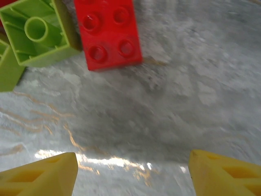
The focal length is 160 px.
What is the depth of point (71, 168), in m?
0.088
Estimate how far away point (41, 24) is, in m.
0.089
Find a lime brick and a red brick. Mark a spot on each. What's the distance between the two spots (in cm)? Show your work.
Lime brick: at (38, 34), depth: about 9.3 cm
Red brick: at (109, 33), depth: about 8.7 cm
Gap across the image: about 4.2 cm
Depth gap = 9.3 - 8.7 = 0.6 cm
Straight-line distance = sqrt(gap across the image^2 + depth gap^2) = sqrt(4.2^2 + 0.6^2) = 4.2 cm
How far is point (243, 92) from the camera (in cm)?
10.4
